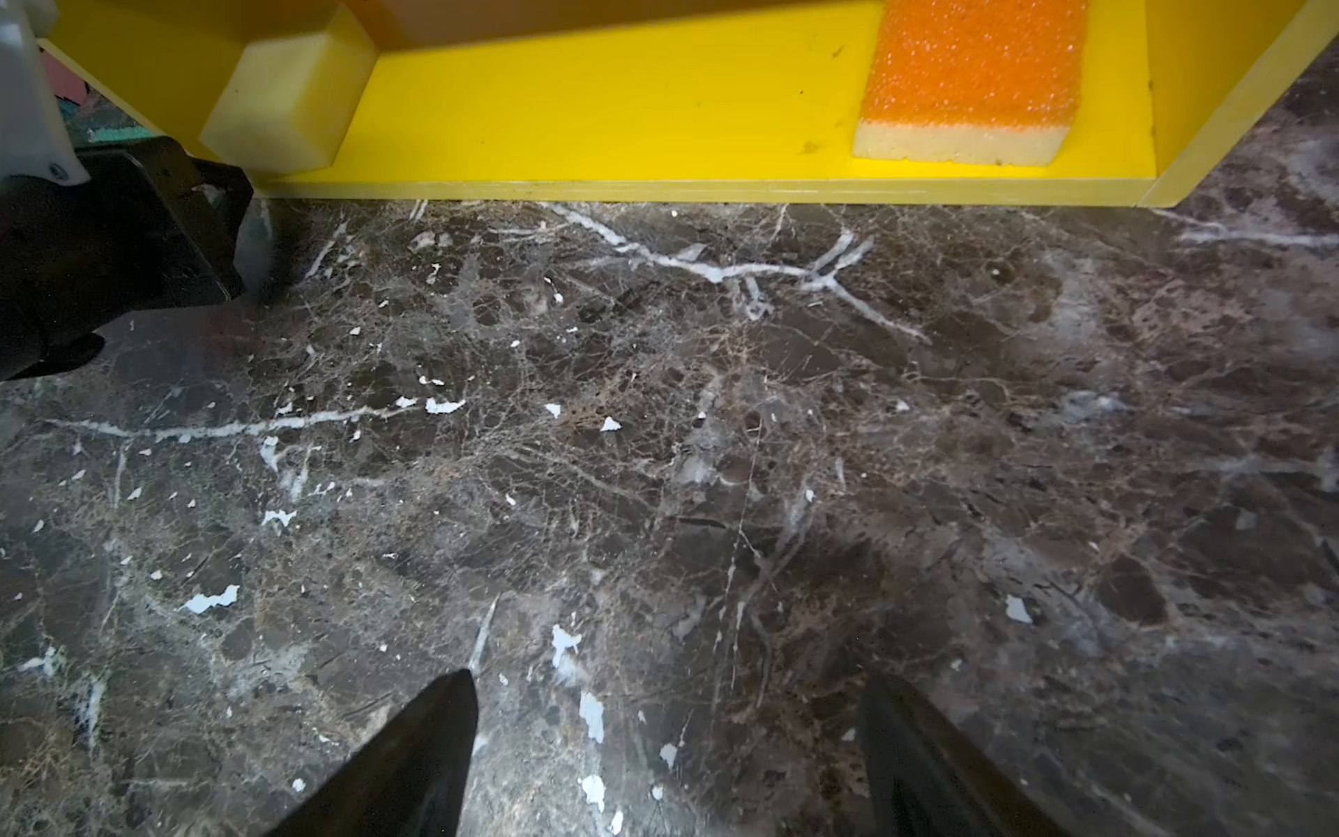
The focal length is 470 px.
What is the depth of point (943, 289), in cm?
18.0
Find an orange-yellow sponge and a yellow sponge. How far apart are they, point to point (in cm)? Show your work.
Orange-yellow sponge: pixel (978, 65), depth ≈ 17.0 cm
Yellow sponge: pixel (281, 117), depth ≈ 27.2 cm
Gap in the image plane ≈ 33.9 cm
Depth gap = 27.2 - 17.0 = 10.2 cm
Straight-line distance = sqrt(gap in the image plane^2 + depth gap^2) = sqrt(33.9^2 + 10.2^2) = 35.4 cm
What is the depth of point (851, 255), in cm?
19.4
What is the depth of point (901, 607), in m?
0.149
